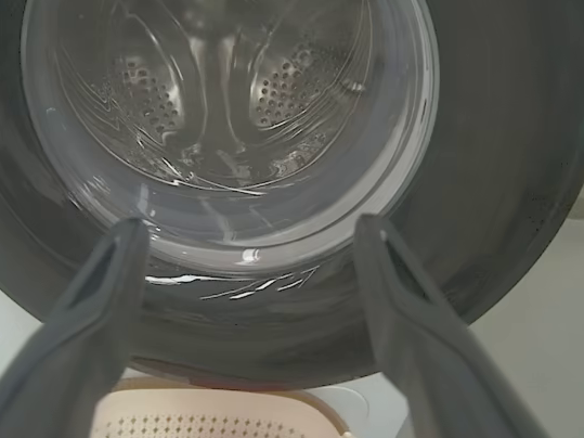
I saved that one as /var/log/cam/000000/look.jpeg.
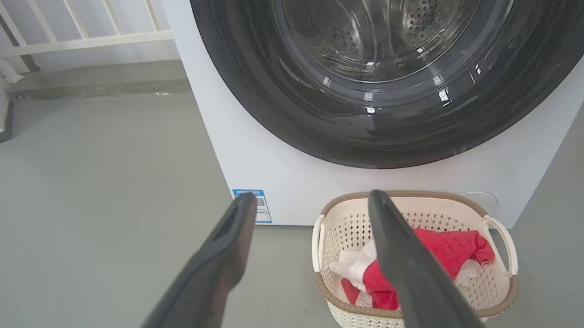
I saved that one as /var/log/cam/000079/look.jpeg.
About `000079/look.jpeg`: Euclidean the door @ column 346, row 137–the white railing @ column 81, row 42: 1557 mm.
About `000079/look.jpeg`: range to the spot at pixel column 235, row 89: 443 mm.
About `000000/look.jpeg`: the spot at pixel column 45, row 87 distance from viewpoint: 416 mm.
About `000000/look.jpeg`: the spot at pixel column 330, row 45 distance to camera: 441 mm.
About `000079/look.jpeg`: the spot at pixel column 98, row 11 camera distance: 1337 mm.
